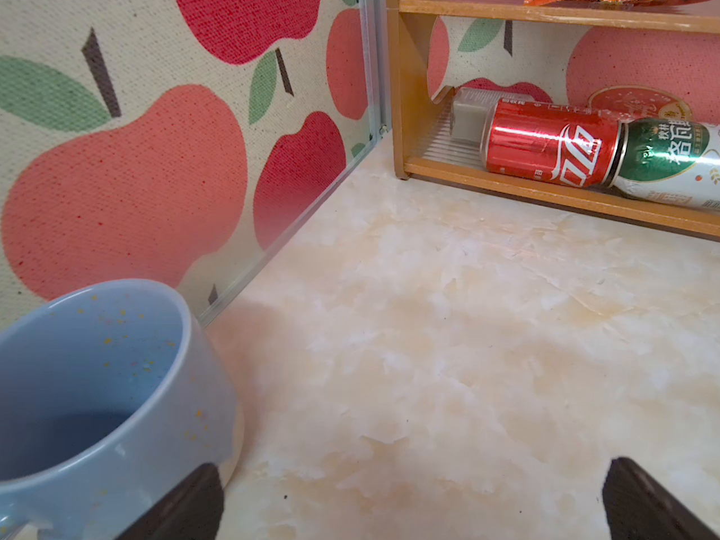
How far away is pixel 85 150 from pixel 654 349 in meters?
0.389

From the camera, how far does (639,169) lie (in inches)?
11.25

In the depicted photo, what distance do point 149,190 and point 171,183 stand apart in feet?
0.060

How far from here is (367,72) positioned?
525 mm

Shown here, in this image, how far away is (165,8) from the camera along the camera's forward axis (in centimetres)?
27.8

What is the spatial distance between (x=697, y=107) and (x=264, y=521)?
0.550 metres

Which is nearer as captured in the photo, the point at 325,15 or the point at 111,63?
the point at 111,63

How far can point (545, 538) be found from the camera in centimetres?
17.6

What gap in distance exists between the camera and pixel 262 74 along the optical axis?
1.201ft

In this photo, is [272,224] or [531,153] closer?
[531,153]

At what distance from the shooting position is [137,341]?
216mm

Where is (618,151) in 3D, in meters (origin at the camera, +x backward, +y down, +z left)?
(-0.292, -0.094, -0.219)

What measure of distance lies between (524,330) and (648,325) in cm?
9.0

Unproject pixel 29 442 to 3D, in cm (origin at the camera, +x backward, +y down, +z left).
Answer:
(-19.6, 7.4, 14.9)

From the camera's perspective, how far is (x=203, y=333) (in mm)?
190

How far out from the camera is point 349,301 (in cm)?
30.0

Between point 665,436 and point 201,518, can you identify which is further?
point 665,436

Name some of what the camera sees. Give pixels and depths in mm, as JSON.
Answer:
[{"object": "mug", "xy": [66, 402], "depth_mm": 211}]
